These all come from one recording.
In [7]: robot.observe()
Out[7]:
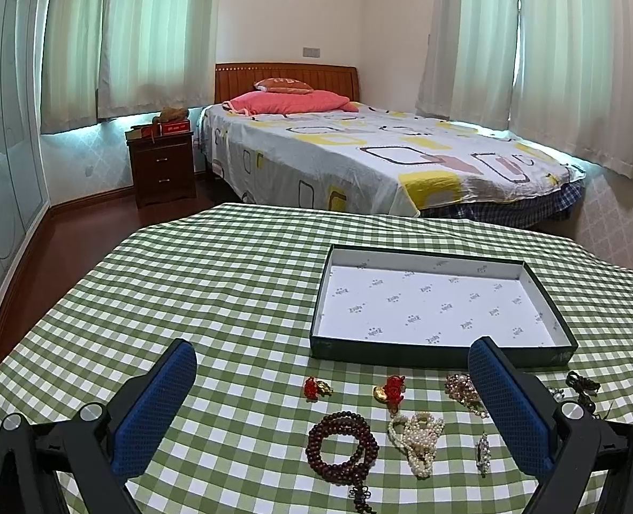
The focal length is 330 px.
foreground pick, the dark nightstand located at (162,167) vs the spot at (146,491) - the spot at (146,491)
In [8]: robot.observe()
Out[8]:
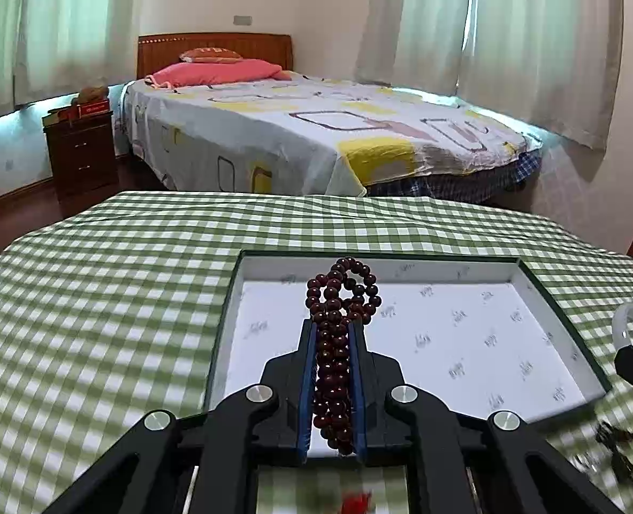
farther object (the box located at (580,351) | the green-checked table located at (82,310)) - the green-checked table
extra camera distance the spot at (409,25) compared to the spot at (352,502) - 142.2 cm
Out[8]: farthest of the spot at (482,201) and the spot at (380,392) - the spot at (482,201)
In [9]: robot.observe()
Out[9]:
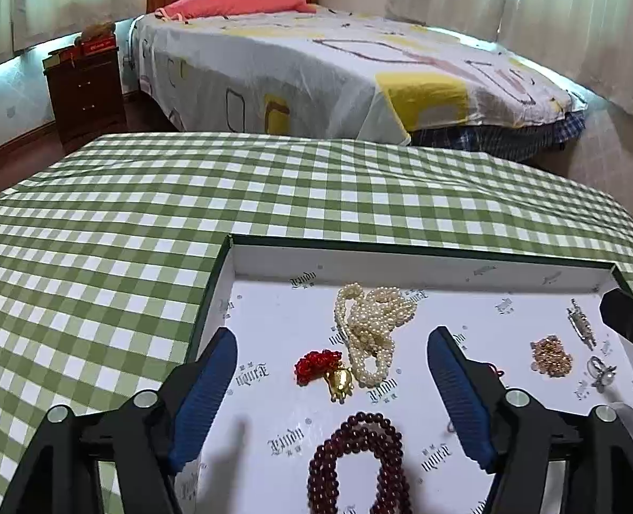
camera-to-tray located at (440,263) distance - 21.0 cm
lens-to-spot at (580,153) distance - 119.0 cm
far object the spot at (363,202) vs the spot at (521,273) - the spot at (363,202)
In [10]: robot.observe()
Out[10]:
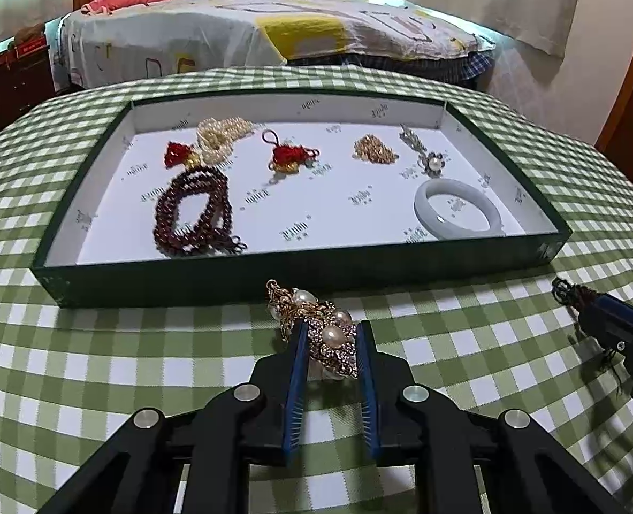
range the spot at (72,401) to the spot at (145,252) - 9.7 cm
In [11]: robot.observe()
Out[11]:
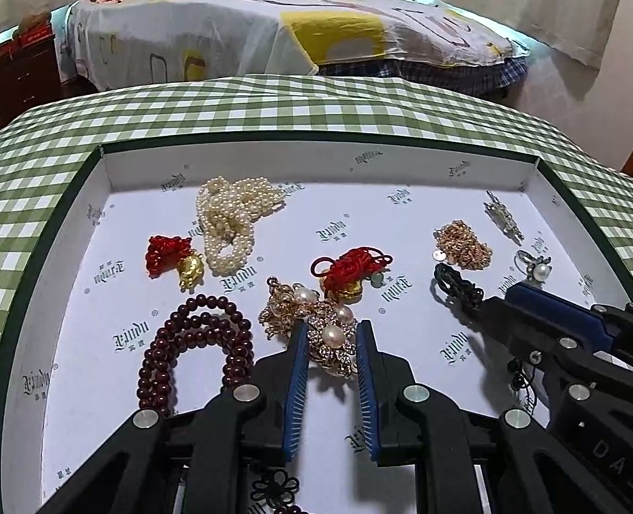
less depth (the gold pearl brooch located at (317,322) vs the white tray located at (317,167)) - the gold pearl brooch
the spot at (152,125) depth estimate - 25.2 cm
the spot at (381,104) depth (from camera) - 28.6 cm
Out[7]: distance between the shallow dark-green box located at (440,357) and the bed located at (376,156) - 71.5 cm
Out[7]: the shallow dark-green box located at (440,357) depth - 32.5 cm
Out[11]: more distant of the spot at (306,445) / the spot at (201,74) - the spot at (201,74)
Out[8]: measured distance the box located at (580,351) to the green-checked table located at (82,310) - 50.5 cm
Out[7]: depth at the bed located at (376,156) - 91.6 cm
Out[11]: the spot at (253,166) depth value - 19.8 cm
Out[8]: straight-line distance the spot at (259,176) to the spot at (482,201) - 84.2 cm
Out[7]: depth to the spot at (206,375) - 32.3 cm
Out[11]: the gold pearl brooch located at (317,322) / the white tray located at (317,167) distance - 11.3 cm
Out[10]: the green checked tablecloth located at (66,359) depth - 12.6 cm
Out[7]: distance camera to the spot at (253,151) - 141.3 cm
